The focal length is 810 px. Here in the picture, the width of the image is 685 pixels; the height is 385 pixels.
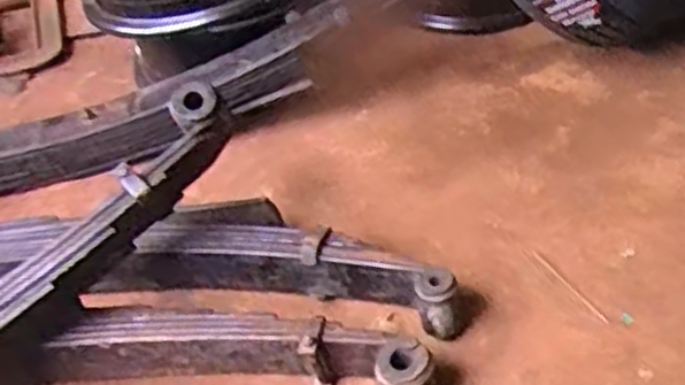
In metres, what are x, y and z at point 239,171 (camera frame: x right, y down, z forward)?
(-0.151, -0.035, 1.289)

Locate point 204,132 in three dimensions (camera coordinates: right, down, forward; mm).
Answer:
(-162, -75, 1022)

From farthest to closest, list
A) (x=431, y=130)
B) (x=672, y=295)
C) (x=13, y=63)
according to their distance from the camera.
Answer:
(x=13, y=63) > (x=431, y=130) > (x=672, y=295)

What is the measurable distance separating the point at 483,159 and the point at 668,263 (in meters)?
0.31

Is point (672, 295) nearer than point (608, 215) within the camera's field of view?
Yes

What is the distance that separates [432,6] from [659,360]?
0.69 m

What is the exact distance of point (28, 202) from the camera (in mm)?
1342

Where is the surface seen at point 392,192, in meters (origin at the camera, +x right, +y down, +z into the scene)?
(0.077, -0.001, 1.201)

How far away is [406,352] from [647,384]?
0.927 ft

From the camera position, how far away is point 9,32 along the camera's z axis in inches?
67.82

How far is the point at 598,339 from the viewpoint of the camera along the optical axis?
950 millimetres

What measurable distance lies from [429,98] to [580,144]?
0.866ft

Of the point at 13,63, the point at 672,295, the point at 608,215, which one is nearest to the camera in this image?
the point at 672,295

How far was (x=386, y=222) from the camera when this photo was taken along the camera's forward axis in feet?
3.84

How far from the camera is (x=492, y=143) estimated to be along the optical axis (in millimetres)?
1209

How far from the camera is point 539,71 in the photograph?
4.346 ft

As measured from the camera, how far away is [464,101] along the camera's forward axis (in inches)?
50.39

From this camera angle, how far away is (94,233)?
3.206 feet

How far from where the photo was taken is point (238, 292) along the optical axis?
1.10m

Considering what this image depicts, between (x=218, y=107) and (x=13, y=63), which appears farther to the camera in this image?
(x=13, y=63)

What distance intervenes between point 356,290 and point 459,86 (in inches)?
17.16

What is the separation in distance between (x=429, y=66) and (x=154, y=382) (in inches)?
25.49
